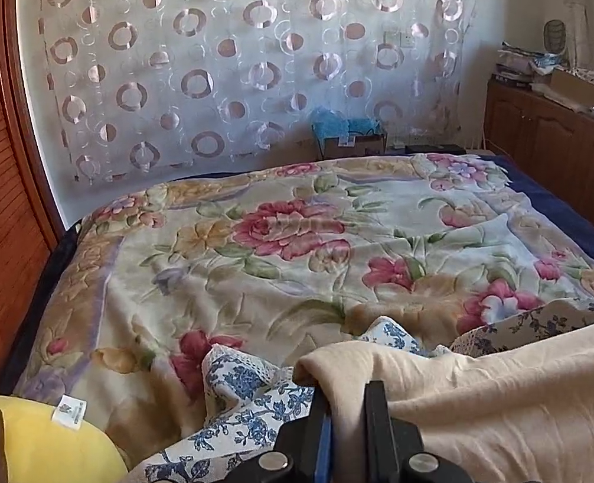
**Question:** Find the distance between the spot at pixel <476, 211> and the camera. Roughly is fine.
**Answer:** 35 in

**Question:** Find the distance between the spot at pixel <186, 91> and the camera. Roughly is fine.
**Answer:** 63 in

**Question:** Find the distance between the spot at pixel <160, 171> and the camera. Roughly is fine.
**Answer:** 69 in

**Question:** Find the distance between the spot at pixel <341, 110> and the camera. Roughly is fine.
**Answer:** 70 in

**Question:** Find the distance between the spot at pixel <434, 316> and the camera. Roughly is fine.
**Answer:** 21 in

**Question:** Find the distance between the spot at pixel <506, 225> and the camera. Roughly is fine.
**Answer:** 33 in

